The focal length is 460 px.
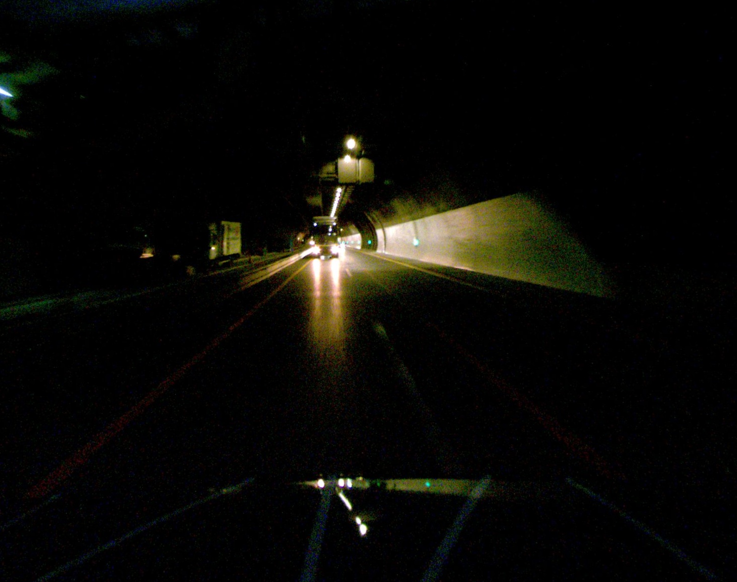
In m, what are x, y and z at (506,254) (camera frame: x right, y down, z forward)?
(5.09, -1.35, 17.47)

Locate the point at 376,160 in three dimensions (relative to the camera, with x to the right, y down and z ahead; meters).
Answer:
(0.53, -8.18, 28.51)

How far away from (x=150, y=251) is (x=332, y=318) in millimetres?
11082

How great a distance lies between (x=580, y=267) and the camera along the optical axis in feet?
40.4

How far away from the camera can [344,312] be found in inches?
426

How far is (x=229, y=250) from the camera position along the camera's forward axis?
97.7ft

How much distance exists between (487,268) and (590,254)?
24.4 ft

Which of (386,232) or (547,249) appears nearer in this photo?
(547,249)

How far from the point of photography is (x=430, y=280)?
59.5 feet

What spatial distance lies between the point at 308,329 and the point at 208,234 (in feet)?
63.7

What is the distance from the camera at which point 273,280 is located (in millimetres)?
20073

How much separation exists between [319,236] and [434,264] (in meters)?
19.0

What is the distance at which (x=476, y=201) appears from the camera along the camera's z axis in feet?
64.6

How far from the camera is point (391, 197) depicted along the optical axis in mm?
37170

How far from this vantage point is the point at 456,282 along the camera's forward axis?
17.3 m

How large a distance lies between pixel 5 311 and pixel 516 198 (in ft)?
51.3

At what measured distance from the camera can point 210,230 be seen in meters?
26.4

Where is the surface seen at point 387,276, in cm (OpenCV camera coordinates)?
(86, -65, 2080)

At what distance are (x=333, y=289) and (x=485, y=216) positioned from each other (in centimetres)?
778
